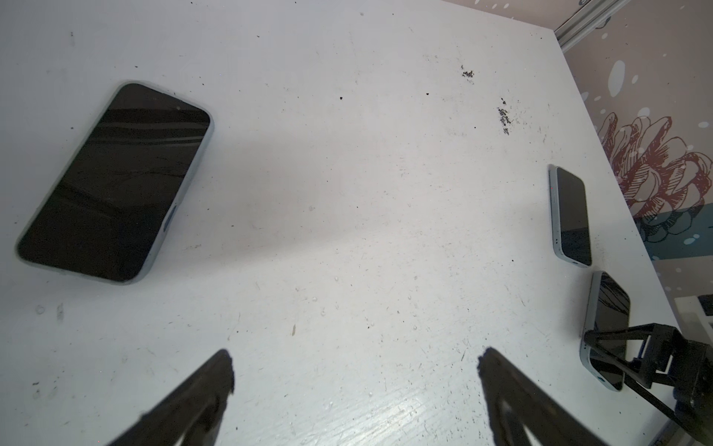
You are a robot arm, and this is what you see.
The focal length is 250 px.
Only counting the approach direction, the phone at (95, 231) is forward of the fingertip plane by 10 cm.
The left/right displacement of the phone at (95, 231) relative to the tool tip is 18 cm left.
